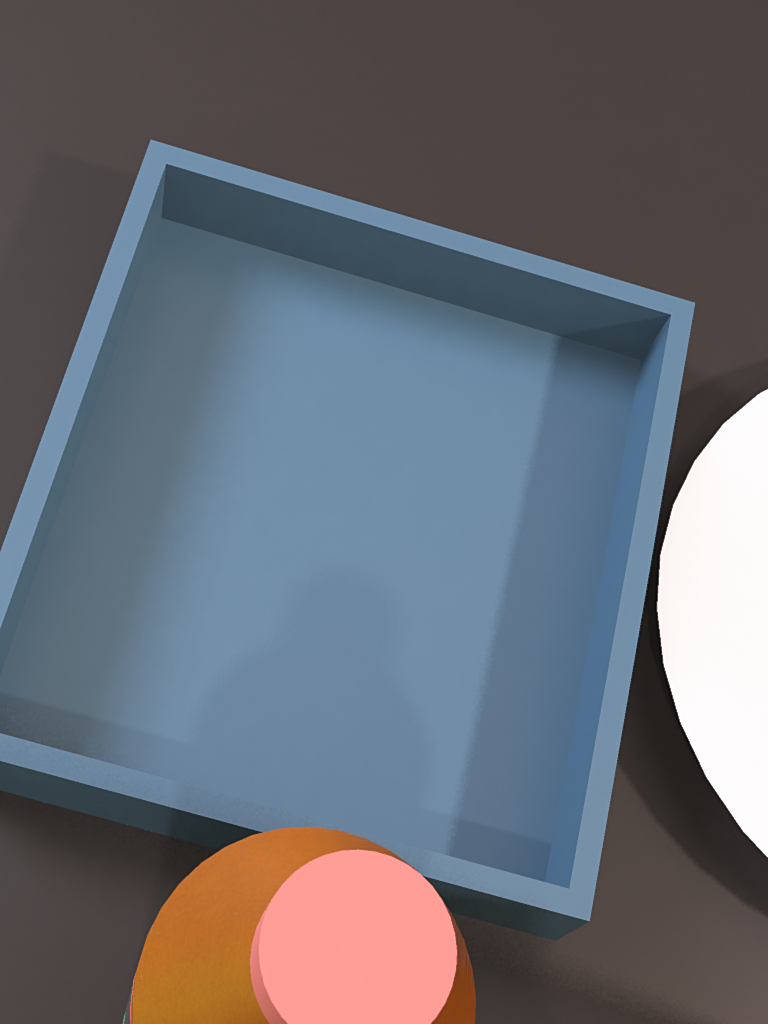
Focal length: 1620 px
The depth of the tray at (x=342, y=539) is 47.1 centimeters.
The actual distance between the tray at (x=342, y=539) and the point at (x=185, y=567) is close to 4.6 centimeters.
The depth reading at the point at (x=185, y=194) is 48.9 centimeters.
